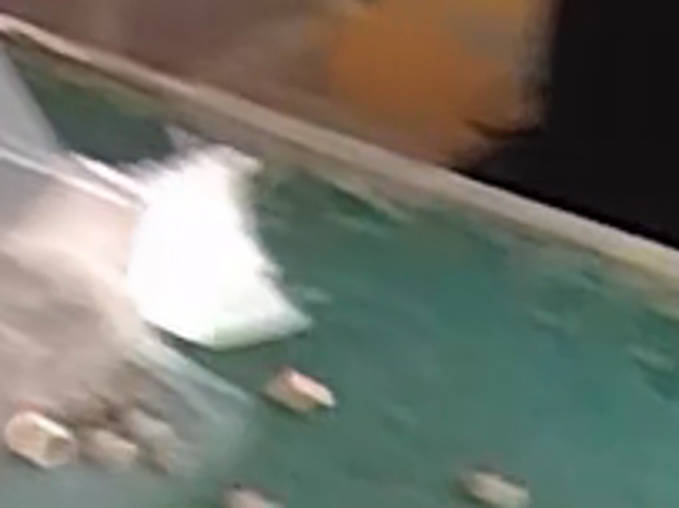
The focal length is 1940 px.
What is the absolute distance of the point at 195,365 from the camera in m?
0.66

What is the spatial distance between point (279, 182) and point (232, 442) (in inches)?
7.89

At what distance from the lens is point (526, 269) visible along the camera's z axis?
0.78 m

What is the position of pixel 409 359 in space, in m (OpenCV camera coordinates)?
(0.026, 0.039, 0.715)

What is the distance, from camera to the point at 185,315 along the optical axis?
73.6cm

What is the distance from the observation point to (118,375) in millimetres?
662

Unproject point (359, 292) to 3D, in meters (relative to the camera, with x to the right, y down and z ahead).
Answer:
(0.008, 0.015, 0.756)

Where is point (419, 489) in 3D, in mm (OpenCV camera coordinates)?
(26, 78, 641)

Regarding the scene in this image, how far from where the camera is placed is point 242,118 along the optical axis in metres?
0.87

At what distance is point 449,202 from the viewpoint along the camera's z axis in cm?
83.1

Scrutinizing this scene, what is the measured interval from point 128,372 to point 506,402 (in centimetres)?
13.6

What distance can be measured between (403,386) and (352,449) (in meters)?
0.05

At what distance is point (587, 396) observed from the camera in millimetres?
706

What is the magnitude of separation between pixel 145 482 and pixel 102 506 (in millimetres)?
19

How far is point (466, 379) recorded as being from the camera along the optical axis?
70.4 centimetres

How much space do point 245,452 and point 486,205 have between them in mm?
218

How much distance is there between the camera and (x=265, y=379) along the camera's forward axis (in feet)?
2.22
